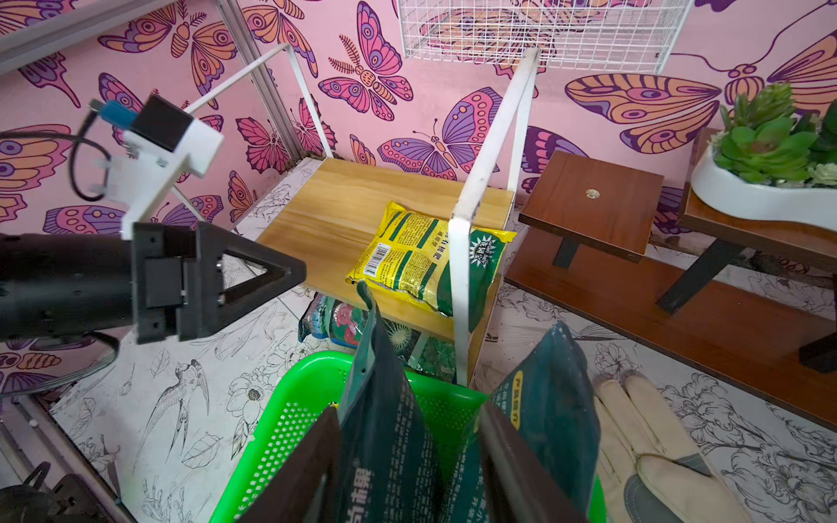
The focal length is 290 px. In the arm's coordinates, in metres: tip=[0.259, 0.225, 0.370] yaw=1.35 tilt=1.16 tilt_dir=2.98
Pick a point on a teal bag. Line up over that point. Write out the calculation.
Teal bag: pixel (388, 480)
Where the gripper would land: (442, 480)
Error right in the image ~ -0.026 m
Error up in the image ~ -0.007 m
Image right, in the arm's axes = (cos(yaw), sin(yaw)) = (cos(1.35), sin(1.35)) = (0.219, 0.976)
Image up, in the arm's axes = (-sin(yaw), cos(yaw)) = (-0.976, 0.219)
Move = error right * image right + error up * image up = -0.026 * (0.219, 0.976) + (-0.007) * (-0.976, 0.219) = (0.001, -0.027) m
New position = tip + move = (0.259, 0.225) + (0.001, -0.027) = (0.260, 0.198) m
Distance to move = sqrt(0.001**2 + (-0.027)**2) = 0.027 m
Lined up to begin with (within 0.02 m)? 0.027 >= 0.02, so no
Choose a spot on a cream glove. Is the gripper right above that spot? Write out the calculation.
Cream glove: pixel (661, 485)
Where the gripper would land: (442, 480)
Error right in the image ~ 0.239 m
Error up in the image ~ 0.008 m
Image right, in the arm's axes = (cos(yaw), sin(yaw)) = (cos(1.35), sin(1.35)) = (0.219, 0.976)
Image up, in the arm's axes = (-sin(yaw), cos(yaw)) = (-0.976, 0.219)
Move = error right * image right + error up * image up = 0.239 * (0.219, 0.976) + 0.008 * (-0.976, 0.219) = (0.045, 0.235) m
New position = tip + move = (0.259, 0.225) + (0.045, 0.235) = (0.304, 0.460) m
Distance to move = sqrt(0.045**2 + 0.235**2) = 0.239 m
Lined up (within 0.02 m)? 0.239 >= 0.02, so no
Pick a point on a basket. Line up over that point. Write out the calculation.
Basket: pixel (312, 384)
Where the gripper would land: (442, 480)
Error right in the image ~ -0.177 m
Error up in the image ~ 0.110 m
Image right, in the arm's axes = (cos(yaw), sin(yaw)) = (cos(1.35), sin(1.35)) = (0.219, 0.976)
Image up, in the arm's axes = (-sin(yaw), cos(yaw)) = (-0.976, 0.219)
Move = error right * image right + error up * image up = -0.177 * (0.219, 0.976) + 0.110 * (-0.976, 0.219) = (-0.146, -0.149) m
New position = tip + move = (0.259, 0.225) + (-0.146, -0.149) = (0.113, 0.076) m
Distance to move = sqrt((-0.146)**2 + (-0.149)**2) = 0.209 m
Lined up to begin with (within 0.02 m)? 0.209 >= 0.02, so no
